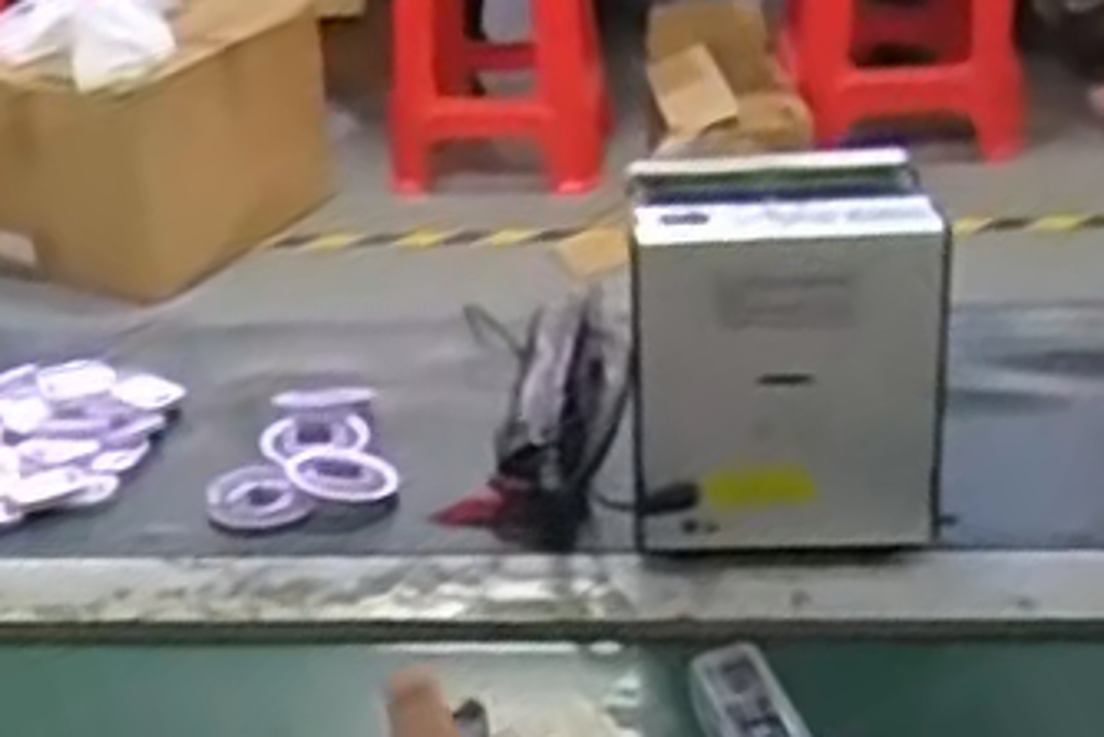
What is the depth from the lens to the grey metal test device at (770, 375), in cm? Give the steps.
Edges: (788, 152), (791, 552)
Real span across the view ≈ 17.4 cm
Span in pixels = √((791 - 788)² + (552 - 152)²) = 400 px
Focal length ≈ 1840 px
Distance = focal length × real span / span in pixels = 1840 × 17.4 / 400 = 80.0 cm
